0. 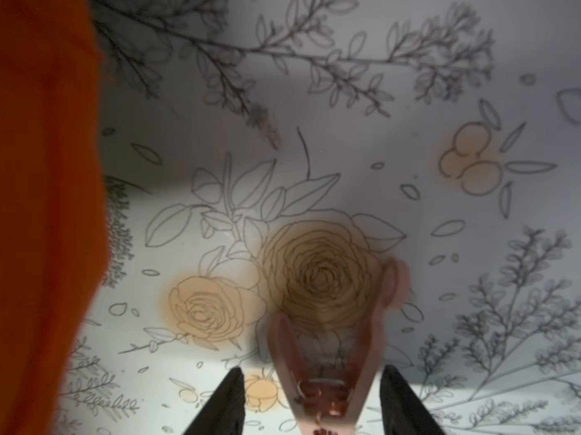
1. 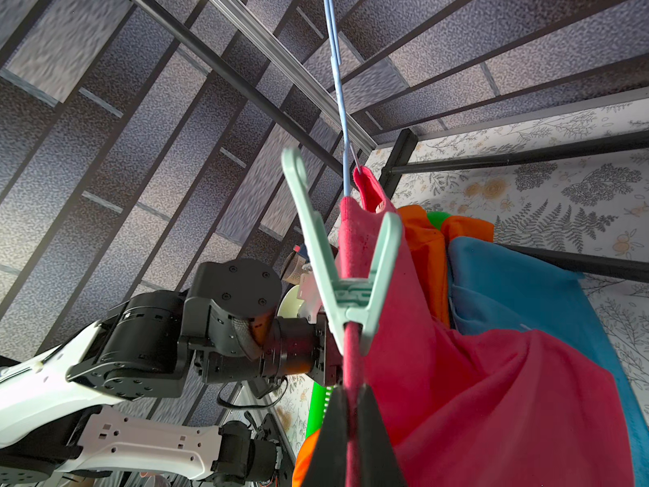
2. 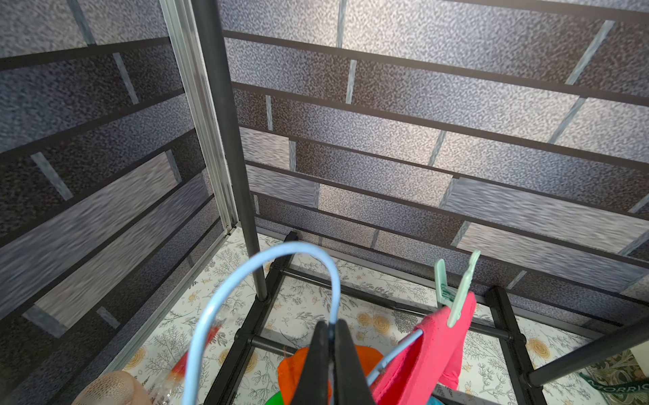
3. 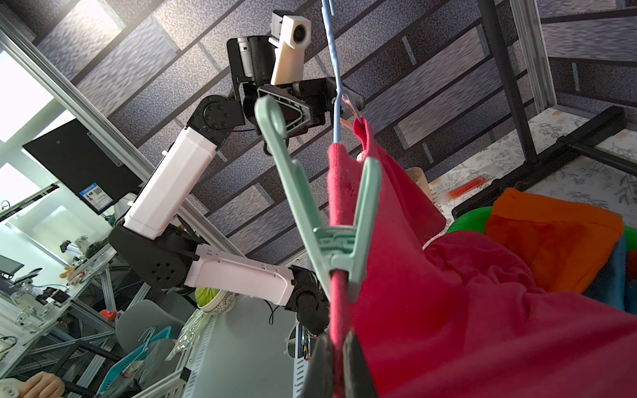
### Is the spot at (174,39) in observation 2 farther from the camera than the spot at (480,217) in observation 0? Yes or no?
Yes

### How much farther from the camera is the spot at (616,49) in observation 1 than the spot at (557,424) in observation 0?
24.6cm

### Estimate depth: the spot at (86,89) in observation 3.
About 67.6cm

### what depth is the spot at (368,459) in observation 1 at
About 6.3cm

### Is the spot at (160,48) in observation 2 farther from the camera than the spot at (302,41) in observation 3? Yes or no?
Yes

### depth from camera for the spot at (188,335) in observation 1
About 24.3cm

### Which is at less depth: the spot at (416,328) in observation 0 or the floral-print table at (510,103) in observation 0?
The floral-print table at (510,103) in observation 0

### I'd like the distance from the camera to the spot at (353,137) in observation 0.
About 6.9cm

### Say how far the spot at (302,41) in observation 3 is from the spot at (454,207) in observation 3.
About 46.9cm

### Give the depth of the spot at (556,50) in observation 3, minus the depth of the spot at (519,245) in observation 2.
12.1cm

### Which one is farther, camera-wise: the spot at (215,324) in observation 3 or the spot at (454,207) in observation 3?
The spot at (215,324) in observation 3

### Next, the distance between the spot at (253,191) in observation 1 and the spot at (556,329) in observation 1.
About 70.9cm

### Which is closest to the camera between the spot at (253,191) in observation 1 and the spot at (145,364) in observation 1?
The spot at (145,364) in observation 1

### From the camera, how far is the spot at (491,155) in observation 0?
About 6.5cm

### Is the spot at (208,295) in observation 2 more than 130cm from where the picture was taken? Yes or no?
No

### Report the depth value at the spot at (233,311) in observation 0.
About 9.5cm

